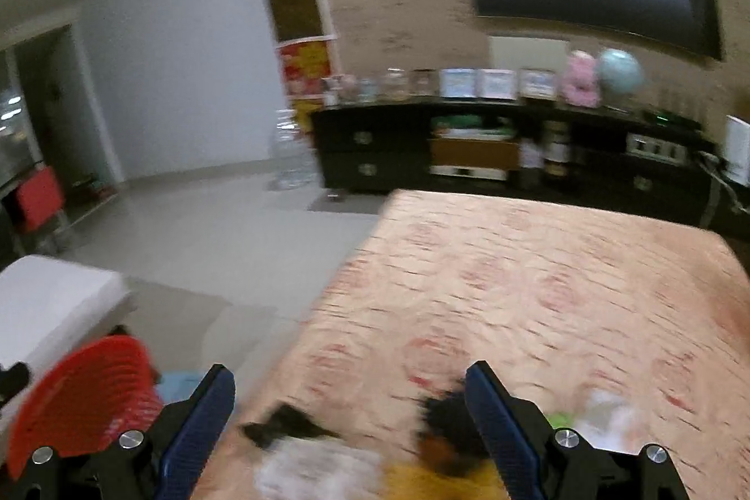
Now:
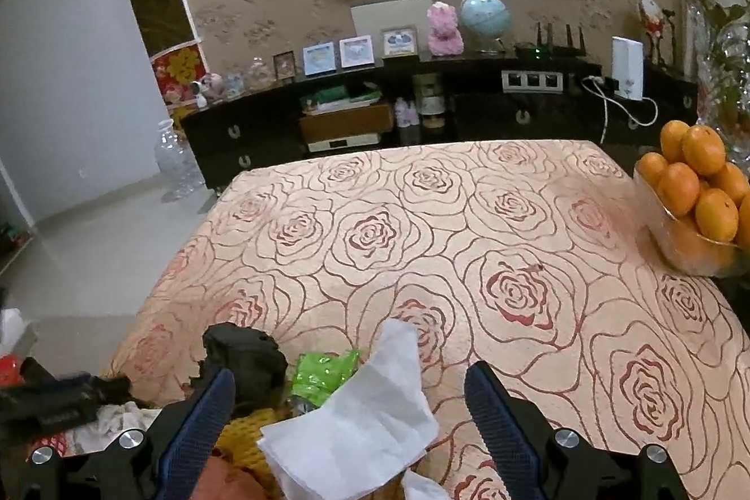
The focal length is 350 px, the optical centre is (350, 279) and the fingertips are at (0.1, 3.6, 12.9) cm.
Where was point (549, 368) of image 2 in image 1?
[691, 445]
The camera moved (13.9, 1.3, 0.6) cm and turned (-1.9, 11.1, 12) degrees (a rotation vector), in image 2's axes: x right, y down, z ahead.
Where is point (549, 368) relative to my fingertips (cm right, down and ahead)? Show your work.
Same point in image 1: (691, 445)
Lens distortion: too large to triangulate
Depth ≈ 21.4 cm
Right of the camera ≈ 14.2 cm
Down from the camera ≈ 6.3 cm
Offset = (right, down, depth) - fingertips = (14.2, 6.3, 21.4) - (0.1, 3.6, 12.9) = (14.1, 2.7, 8.5) cm
Is that point where the fingertips would close? no
